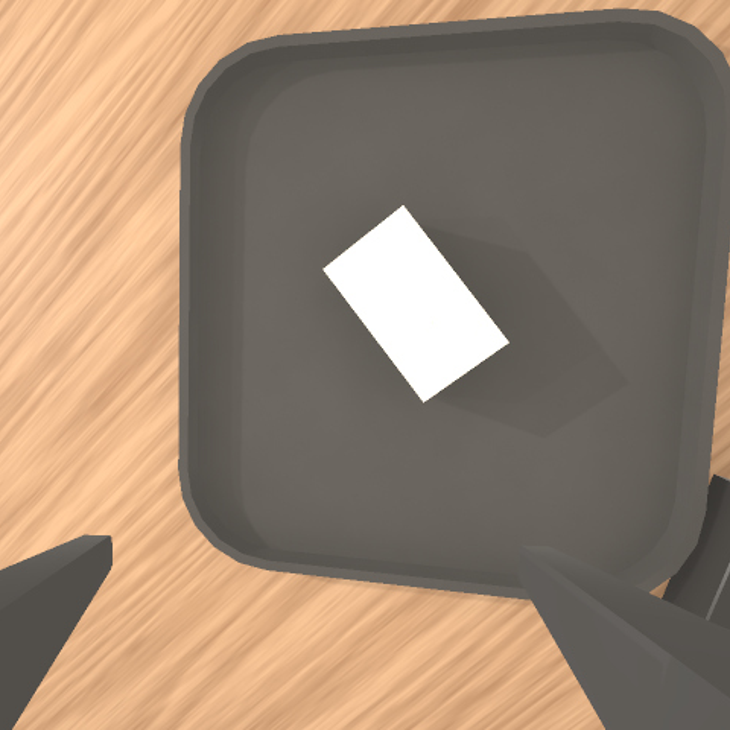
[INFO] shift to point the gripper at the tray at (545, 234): Right 0.11 m, up 0.10 m
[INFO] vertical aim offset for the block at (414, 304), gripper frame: Up 0.06 m
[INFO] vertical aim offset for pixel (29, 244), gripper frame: Up 0.10 m
